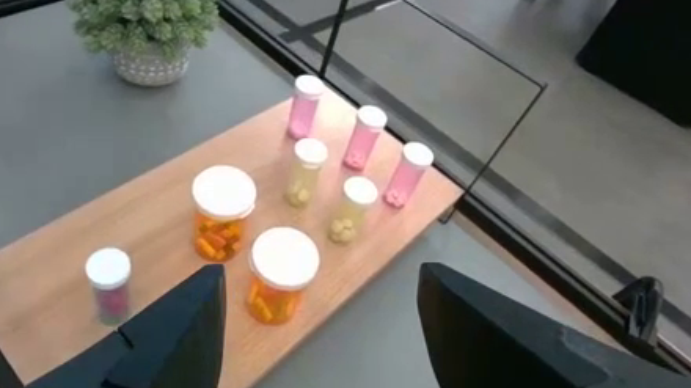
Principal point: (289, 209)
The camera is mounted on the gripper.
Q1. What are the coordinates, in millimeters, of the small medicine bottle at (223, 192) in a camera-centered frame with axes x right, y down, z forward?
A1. (-44, -11, 356)

